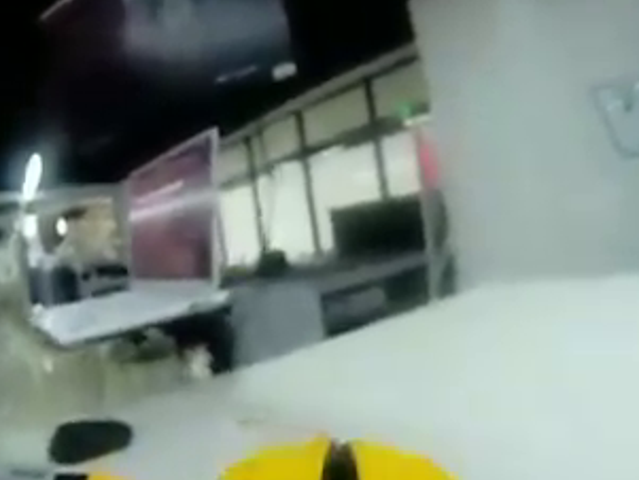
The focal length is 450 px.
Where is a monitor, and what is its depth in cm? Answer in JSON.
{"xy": [173, 190], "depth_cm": 73.0}
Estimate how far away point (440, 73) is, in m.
2.878
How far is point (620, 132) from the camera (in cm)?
220.2
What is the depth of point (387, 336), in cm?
82.2
